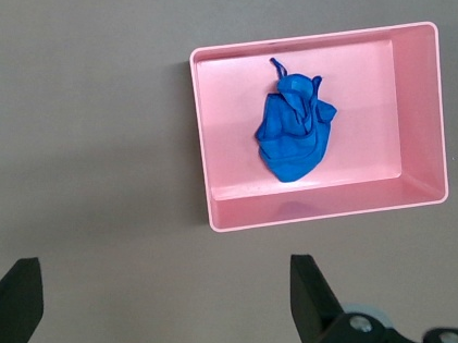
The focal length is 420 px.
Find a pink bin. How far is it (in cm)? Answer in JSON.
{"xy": [383, 162], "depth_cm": 66.1}
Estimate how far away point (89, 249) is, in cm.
66.3
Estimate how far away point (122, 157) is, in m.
0.650
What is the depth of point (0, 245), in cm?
65.9
